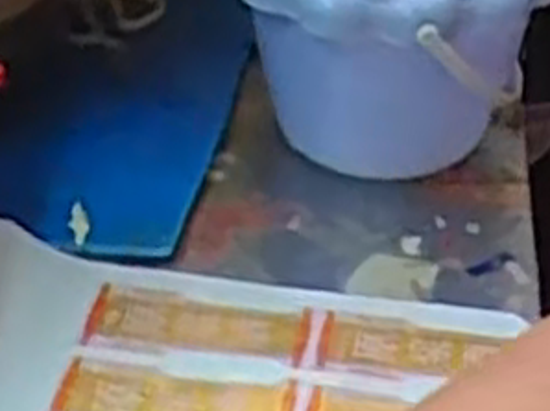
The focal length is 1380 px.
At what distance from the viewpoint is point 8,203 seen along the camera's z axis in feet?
1.97

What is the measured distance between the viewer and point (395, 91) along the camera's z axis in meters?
0.61

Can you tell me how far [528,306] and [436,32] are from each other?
0.12 metres

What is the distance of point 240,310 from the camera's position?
0.57m

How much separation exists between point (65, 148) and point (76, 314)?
0.329 feet

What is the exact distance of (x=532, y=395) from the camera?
29.8 centimetres

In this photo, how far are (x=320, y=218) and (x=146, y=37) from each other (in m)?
0.16

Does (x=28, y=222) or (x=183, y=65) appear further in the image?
(x=183, y=65)

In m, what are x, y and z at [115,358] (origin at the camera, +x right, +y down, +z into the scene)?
(-0.062, 0.060, 0.548)

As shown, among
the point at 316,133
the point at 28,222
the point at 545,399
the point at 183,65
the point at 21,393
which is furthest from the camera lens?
the point at 183,65

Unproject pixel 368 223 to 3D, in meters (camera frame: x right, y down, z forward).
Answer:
(0.042, 0.008, 0.620)

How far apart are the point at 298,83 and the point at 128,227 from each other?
0.10 m

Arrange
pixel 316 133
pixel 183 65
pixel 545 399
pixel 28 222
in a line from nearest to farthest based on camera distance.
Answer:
pixel 545 399 → pixel 28 222 → pixel 316 133 → pixel 183 65

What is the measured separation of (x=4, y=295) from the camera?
0.57 meters

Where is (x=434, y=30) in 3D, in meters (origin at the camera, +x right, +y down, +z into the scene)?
(0.064, -0.070, 0.551)

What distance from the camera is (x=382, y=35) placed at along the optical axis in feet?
1.84

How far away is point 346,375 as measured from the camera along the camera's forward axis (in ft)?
1.78

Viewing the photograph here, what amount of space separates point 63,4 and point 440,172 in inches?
8.05

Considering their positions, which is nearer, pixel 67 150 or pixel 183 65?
pixel 67 150

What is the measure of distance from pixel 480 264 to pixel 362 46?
0.11 meters

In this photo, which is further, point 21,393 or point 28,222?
point 28,222

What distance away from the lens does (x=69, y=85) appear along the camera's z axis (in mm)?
668

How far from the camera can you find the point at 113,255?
0.59 meters
